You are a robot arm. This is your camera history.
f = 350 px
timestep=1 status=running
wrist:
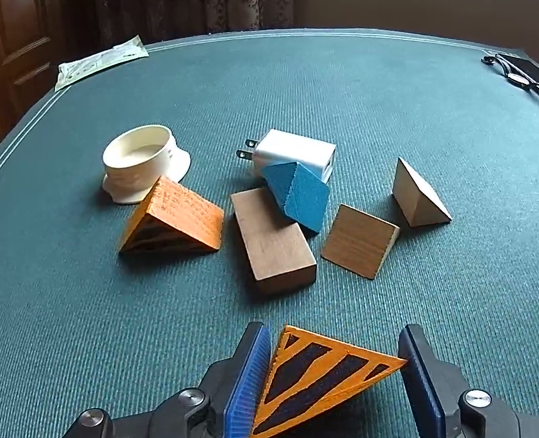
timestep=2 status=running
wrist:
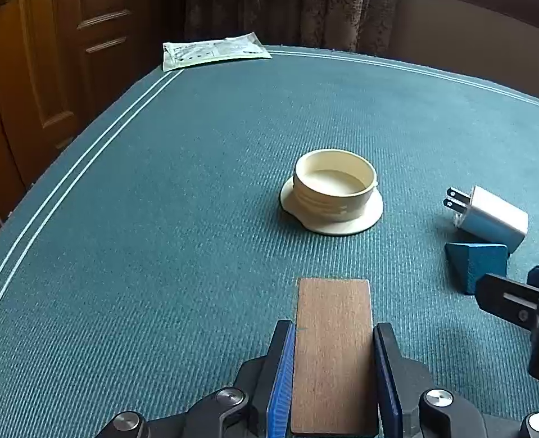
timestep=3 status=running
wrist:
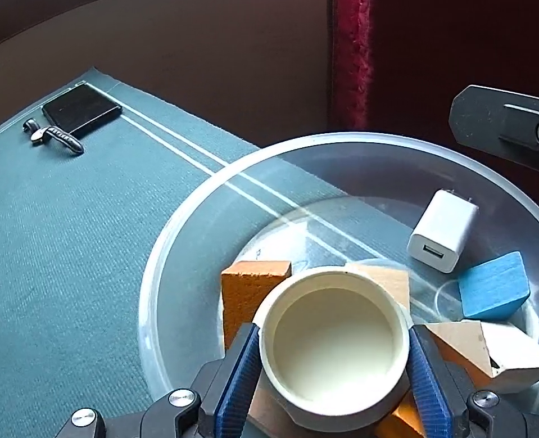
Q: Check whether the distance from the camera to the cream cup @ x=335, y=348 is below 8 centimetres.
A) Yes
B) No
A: B)
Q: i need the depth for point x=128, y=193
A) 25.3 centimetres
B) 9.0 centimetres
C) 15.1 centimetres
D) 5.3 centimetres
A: A)
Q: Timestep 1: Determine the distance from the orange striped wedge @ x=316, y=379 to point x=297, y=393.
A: 0.7 centimetres
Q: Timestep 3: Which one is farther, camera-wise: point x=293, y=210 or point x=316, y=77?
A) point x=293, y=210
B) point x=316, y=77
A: B)
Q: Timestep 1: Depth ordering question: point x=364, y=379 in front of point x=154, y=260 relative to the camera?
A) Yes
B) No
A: A)
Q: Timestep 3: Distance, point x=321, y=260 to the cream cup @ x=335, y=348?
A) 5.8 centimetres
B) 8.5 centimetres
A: B)
